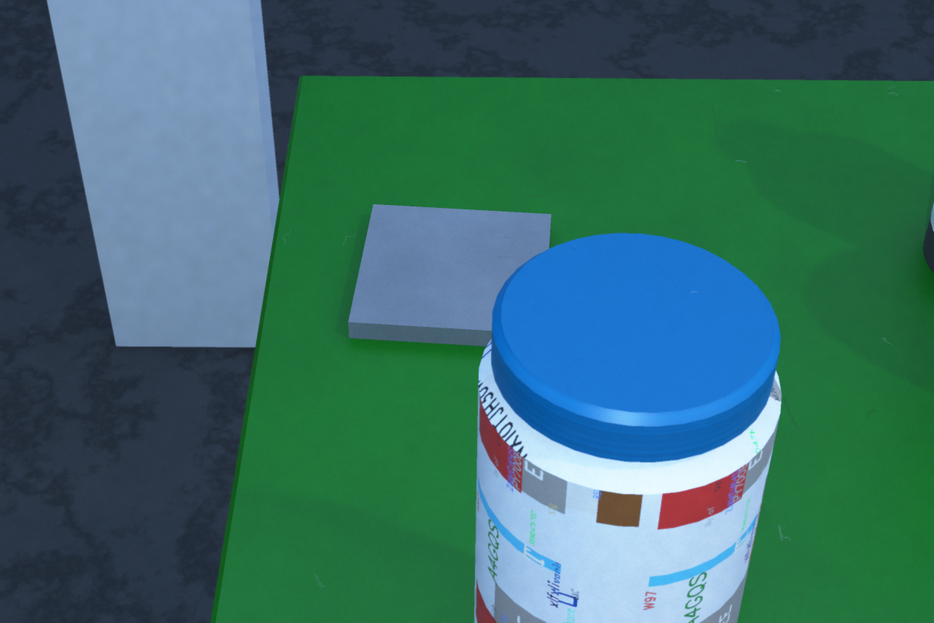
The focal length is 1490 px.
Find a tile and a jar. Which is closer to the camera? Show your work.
Tile: pixel (439, 271), depth ≈ 57.3 cm
Jar: pixel (623, 435), depth ≈ 31.4 cm
Depths: 31.4 < 57.3
Closer: jar
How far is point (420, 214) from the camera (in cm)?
60.0
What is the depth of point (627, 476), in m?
0.322
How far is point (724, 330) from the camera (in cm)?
33.2
